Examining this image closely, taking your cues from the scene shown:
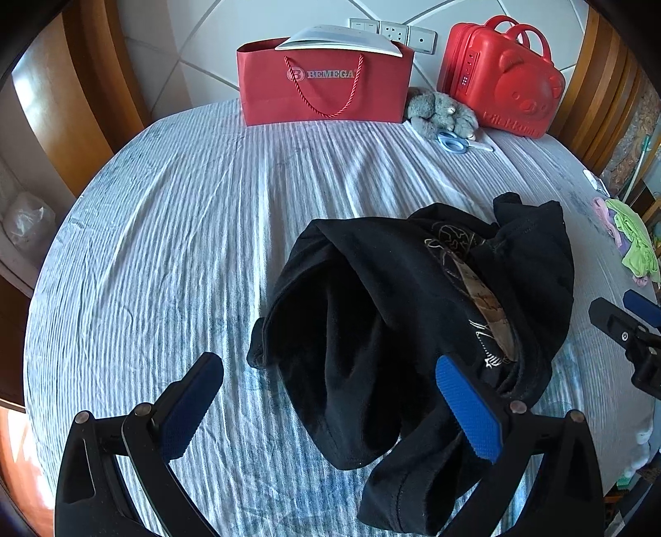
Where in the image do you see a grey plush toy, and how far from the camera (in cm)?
(442, 112), 34.0 cm

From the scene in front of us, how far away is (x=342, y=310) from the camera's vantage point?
0.587ft

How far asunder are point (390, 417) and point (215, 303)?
184mm

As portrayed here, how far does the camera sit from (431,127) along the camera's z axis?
1.139 feet

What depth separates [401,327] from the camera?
0.167 metres

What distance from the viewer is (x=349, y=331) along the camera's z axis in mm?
173

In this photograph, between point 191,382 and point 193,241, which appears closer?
point 191,382

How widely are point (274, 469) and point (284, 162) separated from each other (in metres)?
0.358

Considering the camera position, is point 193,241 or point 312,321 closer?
point 312,321

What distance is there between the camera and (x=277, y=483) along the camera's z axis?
15.3cm

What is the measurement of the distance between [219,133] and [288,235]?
0.984 ft

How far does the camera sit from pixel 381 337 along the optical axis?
0.541ft

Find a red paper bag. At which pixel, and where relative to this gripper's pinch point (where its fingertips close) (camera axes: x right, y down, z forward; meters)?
(326, 87), offset (0.001, -0.346, 0.188)

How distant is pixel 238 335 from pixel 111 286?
20.9 cm

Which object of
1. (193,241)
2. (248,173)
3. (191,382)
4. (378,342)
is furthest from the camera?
(248,173)

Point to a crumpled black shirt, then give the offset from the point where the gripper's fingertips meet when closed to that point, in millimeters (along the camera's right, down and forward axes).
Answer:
(413, 322), offset (60, -7, 36)

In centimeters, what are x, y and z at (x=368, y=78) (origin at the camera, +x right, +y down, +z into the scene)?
(6.7, -32.0, 30.0)

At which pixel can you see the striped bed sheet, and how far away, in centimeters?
(186, 231), 27.3 centimeters

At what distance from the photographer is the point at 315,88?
0.321 metres

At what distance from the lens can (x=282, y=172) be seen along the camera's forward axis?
1.032 feet

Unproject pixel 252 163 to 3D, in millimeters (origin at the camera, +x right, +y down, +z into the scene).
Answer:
(-106, -171, 328)
